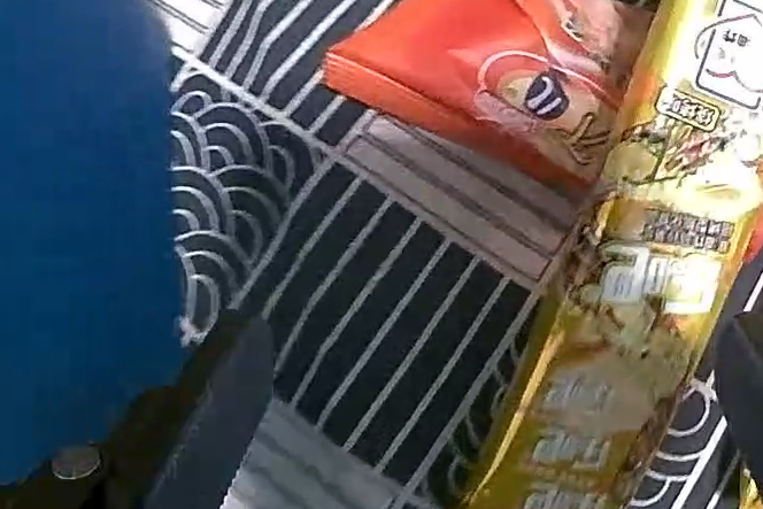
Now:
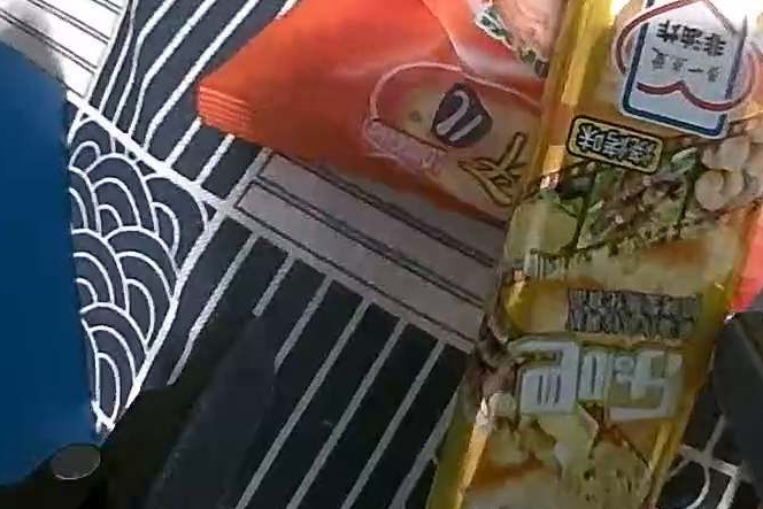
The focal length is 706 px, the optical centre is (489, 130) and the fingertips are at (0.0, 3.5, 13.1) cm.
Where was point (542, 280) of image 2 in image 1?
[628, 200]
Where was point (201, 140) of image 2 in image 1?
[316, 97]
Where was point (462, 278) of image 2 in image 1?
[528, 230]
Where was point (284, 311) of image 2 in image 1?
[381, 242]
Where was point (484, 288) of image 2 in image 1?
[547, 238]
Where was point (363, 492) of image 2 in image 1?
[435, 398]
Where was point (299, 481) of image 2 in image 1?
[383, 385]
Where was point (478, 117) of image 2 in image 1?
[559, 98]
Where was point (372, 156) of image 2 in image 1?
[479, 119]
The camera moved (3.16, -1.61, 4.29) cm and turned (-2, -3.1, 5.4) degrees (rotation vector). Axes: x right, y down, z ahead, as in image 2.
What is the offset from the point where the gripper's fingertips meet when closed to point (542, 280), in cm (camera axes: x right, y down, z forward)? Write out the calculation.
Same point in image 1: (628, 200)
Lens distortion: small
Corrected for the turn = (628, 200) rotated by (2, 3.1, -5.4) degrees = (673, 161)
Parallax in x = 673 - 542 = 131 px
Pixels from centre = 673 - 489 = 184 px
Depth = (focal length × move right - pixels from centre × move ahead) / parallax = (706 × 3.16 - 184 × 4.29) / 131 = (2230.96 - 789.36) / 131 = 1441.6 / 131 = 11.0 cm
Right of the camera = (x - centre x) × depth / focal length = (542 - 489) × 11.0 / 706 = 0.8 cm
Down from the camera = (y - centre y) × depth / focal length = (280 - 130) × 11.0 / 706 = 2.3 cm
From the fingertips = (right, down, depth) - fingertips = (0.8, 2.3, 11.0) - (0.0, 3.5, 13.1) = (0.8, -1.2, -2.1) cm
Between the fingers? maybe
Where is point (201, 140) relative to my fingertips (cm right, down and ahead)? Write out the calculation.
Same point in image 1: (316, 97)
Lens distortion: too large to triangulate
Estimated depth ≈ 17.3 cm
Right of the camera ≈ -7.5 cm
Down from the camera ≈ 0.3 cm
From the fingertips = (right, down, depth) - fingertips = (-7.5, 0.3, 17.3) - (0.0, 3.5, 13.1) = (-7.5, -3.2, 4.2) cm
Between the fingers? no
